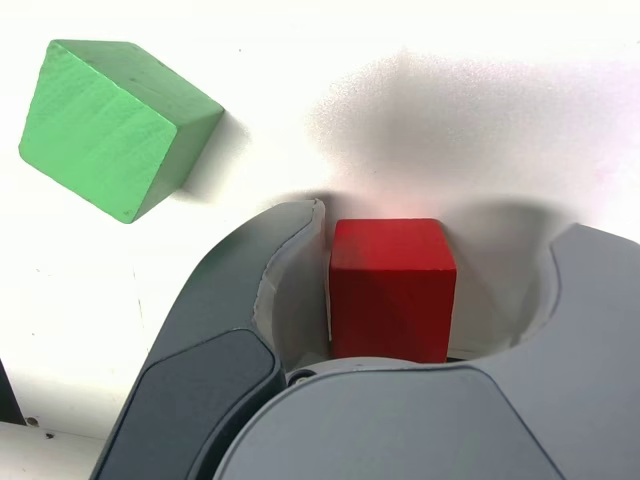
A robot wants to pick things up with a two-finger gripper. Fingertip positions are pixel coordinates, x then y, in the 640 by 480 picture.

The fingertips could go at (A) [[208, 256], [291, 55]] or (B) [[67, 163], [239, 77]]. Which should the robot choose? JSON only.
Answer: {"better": "B", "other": "slips"}

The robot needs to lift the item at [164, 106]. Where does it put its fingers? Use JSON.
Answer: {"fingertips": [[38, 42], [243, 191]]}

